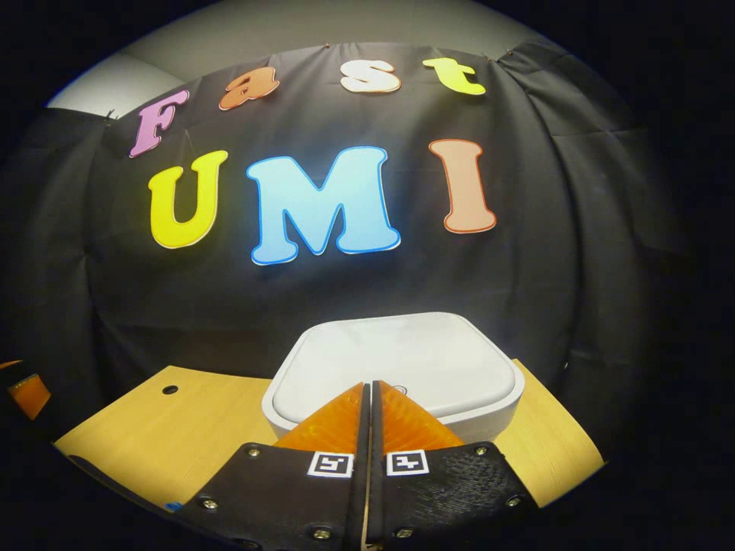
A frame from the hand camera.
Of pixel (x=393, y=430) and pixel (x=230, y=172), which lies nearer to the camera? pixel (x=393, y=430)
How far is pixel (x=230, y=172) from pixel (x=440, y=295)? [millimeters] 673 mm
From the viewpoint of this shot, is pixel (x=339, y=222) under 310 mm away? no
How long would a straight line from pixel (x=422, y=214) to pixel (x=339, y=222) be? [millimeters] 200 mm
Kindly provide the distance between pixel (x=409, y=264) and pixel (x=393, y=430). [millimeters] 506 mm
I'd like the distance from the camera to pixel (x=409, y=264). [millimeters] 578 mm
